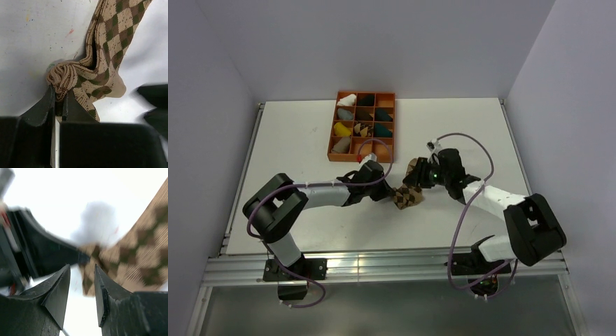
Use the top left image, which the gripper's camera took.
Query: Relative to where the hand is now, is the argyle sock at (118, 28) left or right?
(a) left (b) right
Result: (b)
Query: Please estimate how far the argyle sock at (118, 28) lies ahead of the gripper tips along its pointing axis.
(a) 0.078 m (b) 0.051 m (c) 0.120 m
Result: (a)
